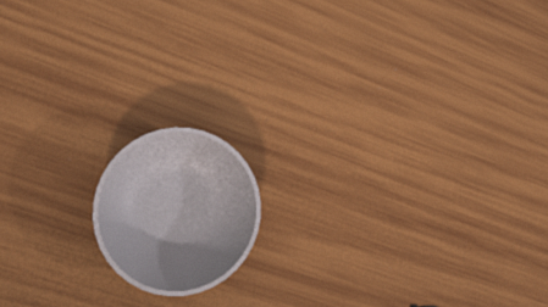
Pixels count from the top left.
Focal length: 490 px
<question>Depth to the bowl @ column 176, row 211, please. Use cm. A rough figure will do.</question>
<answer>The bowl @ column 176, row 211 sits about 34 cm away.</answer>
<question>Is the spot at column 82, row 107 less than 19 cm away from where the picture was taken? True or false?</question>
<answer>false</answer>
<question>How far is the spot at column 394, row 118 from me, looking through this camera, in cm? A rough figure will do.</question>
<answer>The camera is 39 cm from the spot at column 394, row 118.</answer>
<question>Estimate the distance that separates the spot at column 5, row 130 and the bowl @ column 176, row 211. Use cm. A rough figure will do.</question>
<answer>About 13 cm apart.</answer>
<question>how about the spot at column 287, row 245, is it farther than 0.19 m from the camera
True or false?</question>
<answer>true</answer>
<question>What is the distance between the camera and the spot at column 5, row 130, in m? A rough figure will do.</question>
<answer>Looks like 0.31 m.</answer>
